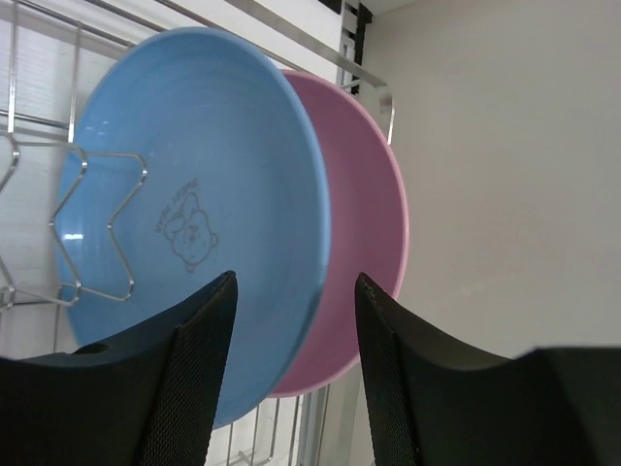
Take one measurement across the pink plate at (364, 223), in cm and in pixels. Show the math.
Real size ~ 15.3 cm
Edges: (336, 378), (348, 94)
Apparent size = sqrt((348 - 336)**2 + (378 - 94)**2) = 284 px
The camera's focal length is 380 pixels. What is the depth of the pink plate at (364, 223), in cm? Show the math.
Depth = focal length * real size / apparent size = 380 * 15.3 / 284 = 20.5 cm
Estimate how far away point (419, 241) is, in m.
0.475
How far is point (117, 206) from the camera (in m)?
0.231
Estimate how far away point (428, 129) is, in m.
0.466
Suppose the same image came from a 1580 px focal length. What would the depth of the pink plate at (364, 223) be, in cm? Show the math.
Depth = focal length * real size / apparent size = 1580 * 15.3 / 284 = 85.1 cm
